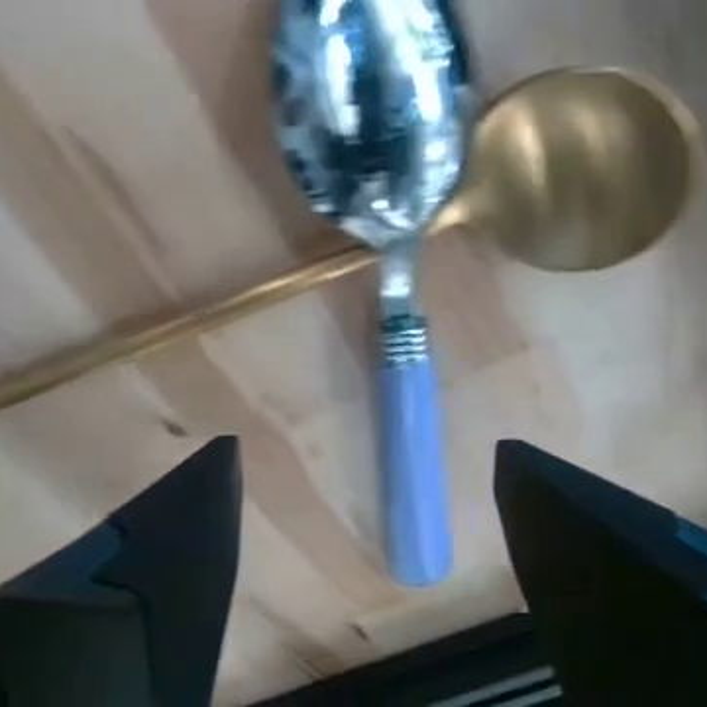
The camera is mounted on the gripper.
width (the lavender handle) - 1.5 cm
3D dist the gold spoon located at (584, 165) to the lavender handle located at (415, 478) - 8.5 cm
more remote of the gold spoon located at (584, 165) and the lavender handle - the lavender handle
